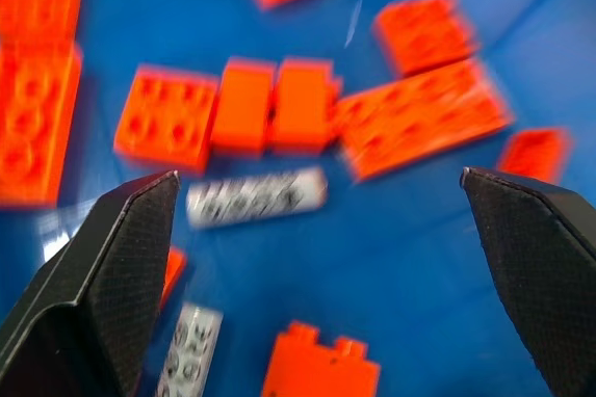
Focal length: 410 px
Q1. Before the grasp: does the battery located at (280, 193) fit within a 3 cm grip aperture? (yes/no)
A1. Yes.

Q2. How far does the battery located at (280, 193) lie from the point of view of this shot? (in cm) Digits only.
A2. 14.7

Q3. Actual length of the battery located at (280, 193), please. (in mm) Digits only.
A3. 52

